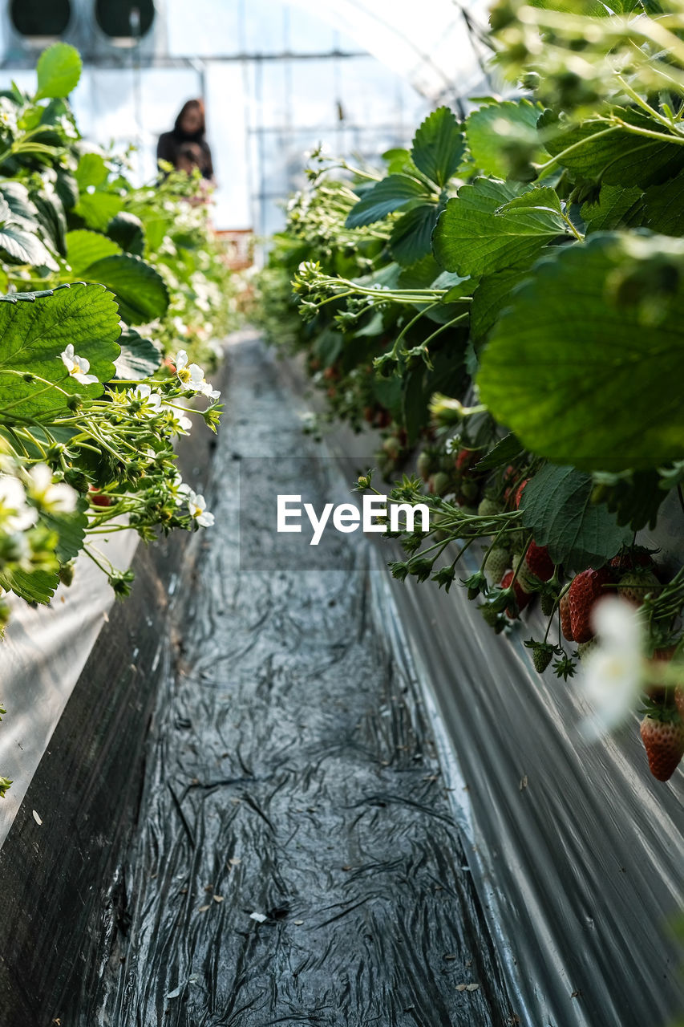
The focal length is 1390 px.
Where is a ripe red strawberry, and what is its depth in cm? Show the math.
Position in the image: (585, 600)
Endpoints: (575, 641), (593, 570)
Span in the image = √((593 - 575)² + (641 - 570)²) = 73 px
Real span ≈ 3.9 cm
Distance = focal length · real span / span in the image = 1390 · 3.9 / 73 = 74.3 cm
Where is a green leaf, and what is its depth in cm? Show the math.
Position in the image: (491, 229)
Endpoints: (432, 241), (558, 216)
Span in the image = √((558 - 432)² + (241 - 216)²) = 128 px
Real span ≈ 7.0 cm
Distance = focal length · real span / span in the image = 1390 · 7.0 / 128 = 76.0 cm
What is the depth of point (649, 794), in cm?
74.9
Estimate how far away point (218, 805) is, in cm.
102.5
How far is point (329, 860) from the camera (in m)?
0.966
